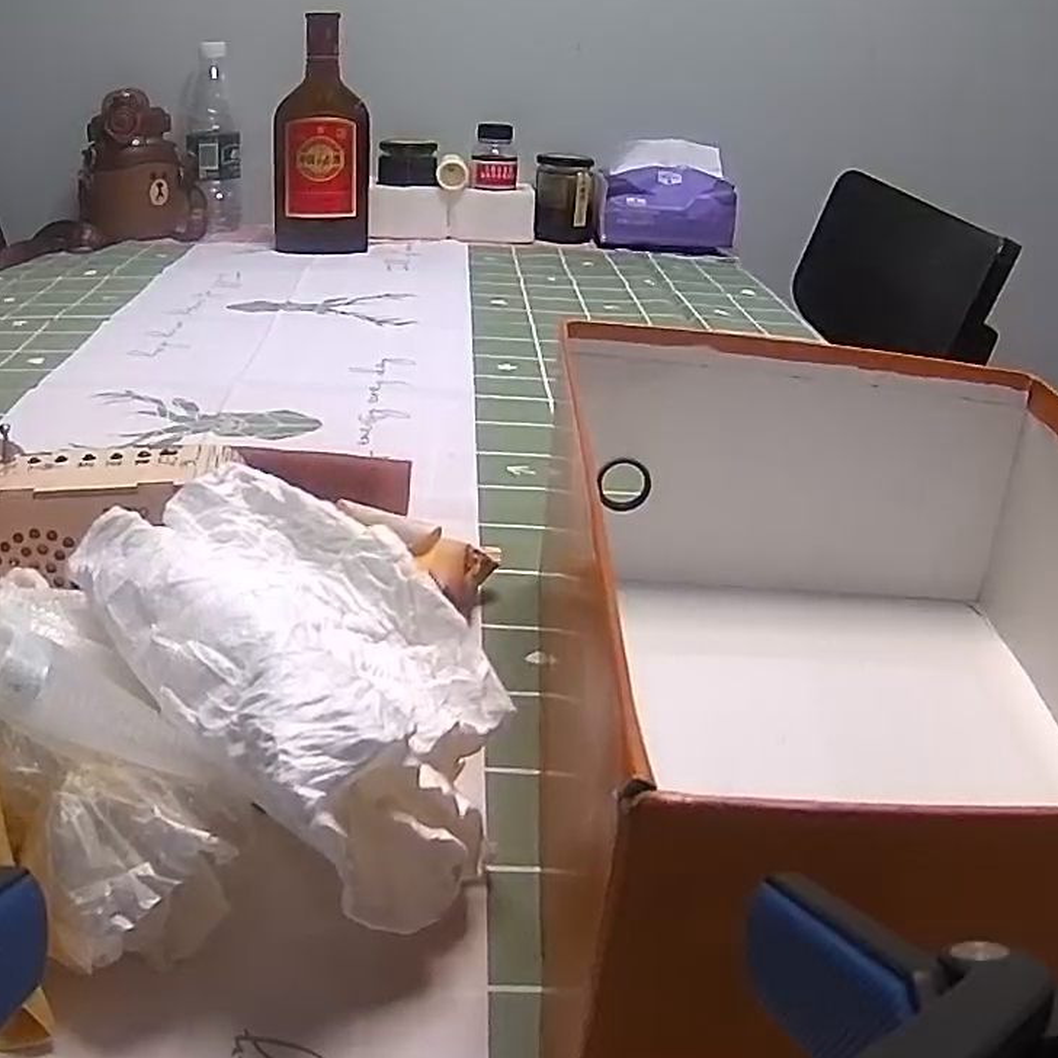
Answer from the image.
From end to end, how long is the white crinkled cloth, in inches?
5.1

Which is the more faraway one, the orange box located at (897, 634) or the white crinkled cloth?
orange box

